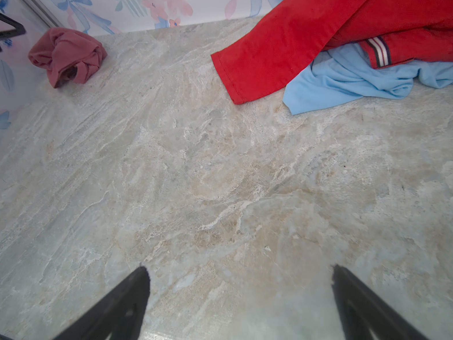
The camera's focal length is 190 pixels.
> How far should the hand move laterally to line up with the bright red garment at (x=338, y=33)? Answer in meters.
Right 0.17 meters.
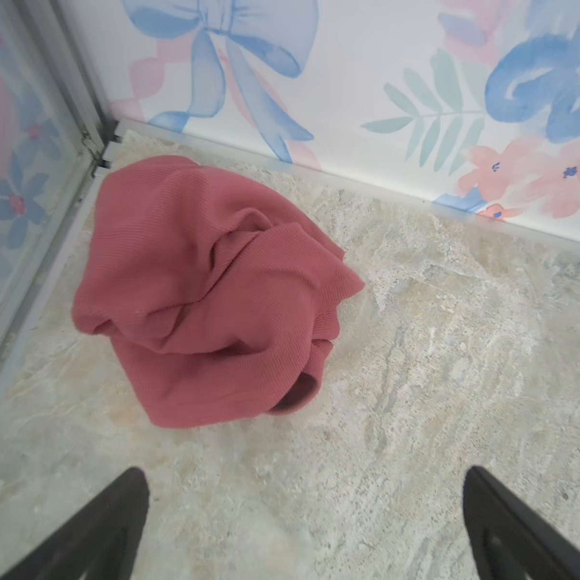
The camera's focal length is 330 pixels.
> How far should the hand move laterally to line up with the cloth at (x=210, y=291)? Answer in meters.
Left 0.06 meters.
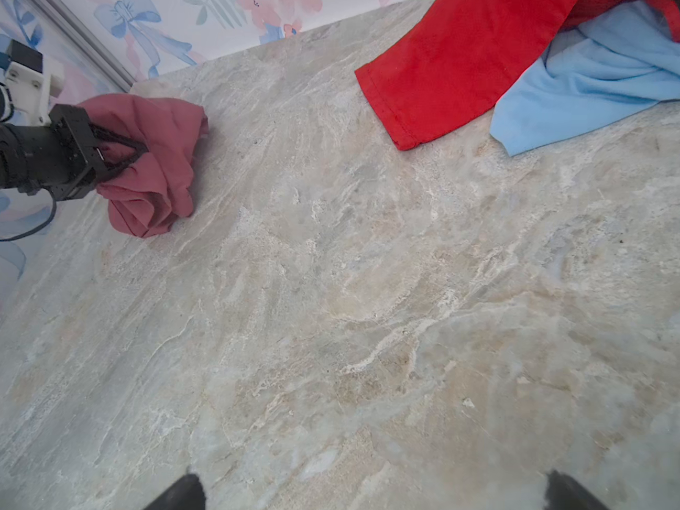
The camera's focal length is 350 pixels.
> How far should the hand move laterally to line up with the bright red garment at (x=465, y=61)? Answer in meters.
Right 0.10 meters.
